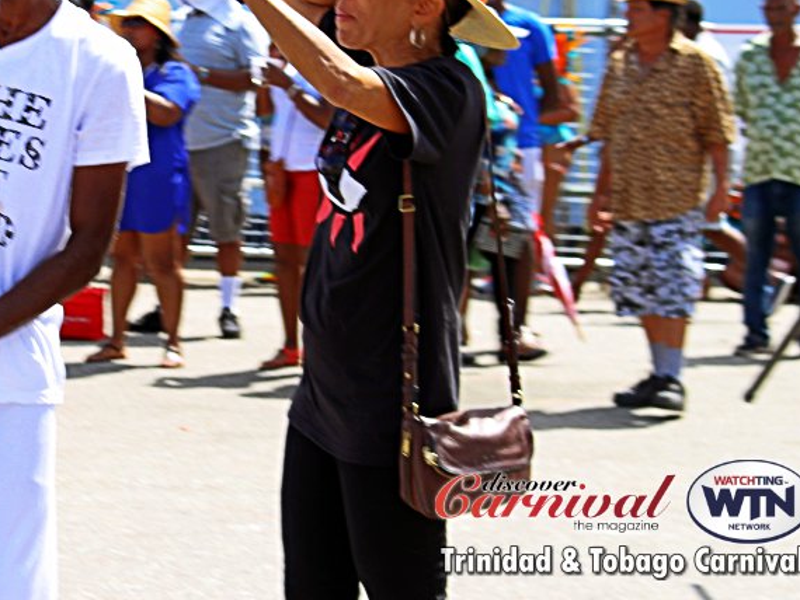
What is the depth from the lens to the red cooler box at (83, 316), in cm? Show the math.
Edge pixels: (91, 284), (91, 342)
Actual span across the line of sight ≈ 32.6 cm
Apparent span = 342 - 284 = 58 px
Focal length ≈ 1840 px
Depth = focal length * actual span / apparent span = 1840 * 32.6 / 58 = 1034.2 cm
